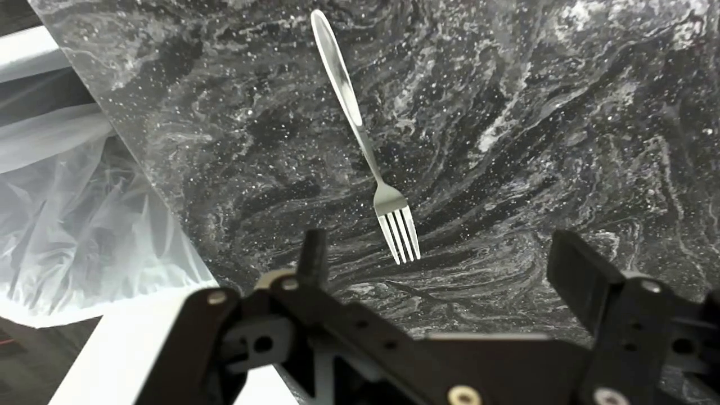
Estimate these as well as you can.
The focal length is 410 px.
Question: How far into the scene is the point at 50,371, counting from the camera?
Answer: 190.8 centimeters.

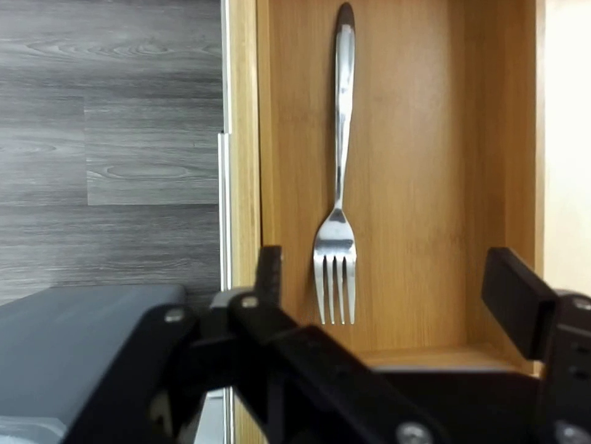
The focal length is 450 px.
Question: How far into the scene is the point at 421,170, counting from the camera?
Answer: 28.9 centimeters.

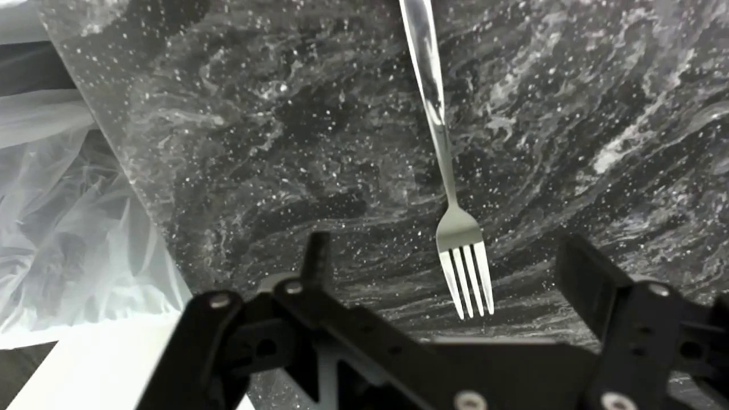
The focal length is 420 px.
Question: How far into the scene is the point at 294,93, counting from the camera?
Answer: 20.1 centimeters.

